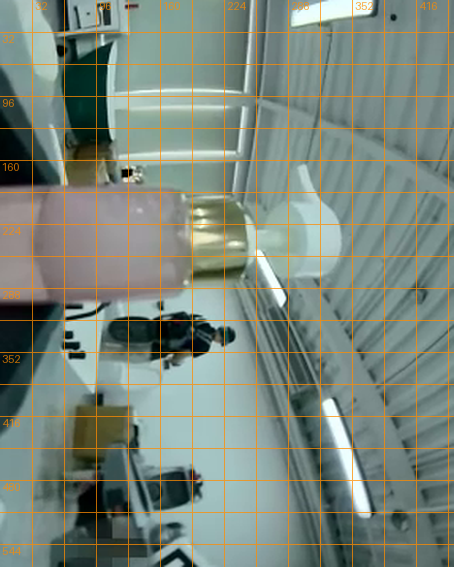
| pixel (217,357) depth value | 4.1 m |
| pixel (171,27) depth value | 2.0 m |
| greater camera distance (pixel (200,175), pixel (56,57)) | Pixel (200,175) |
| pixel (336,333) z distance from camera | 2.7 m |
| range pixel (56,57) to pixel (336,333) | 3.7 m |
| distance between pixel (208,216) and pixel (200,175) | 4.4 m |
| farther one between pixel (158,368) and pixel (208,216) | Pixel (158,368) |
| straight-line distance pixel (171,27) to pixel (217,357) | 5.2 m |
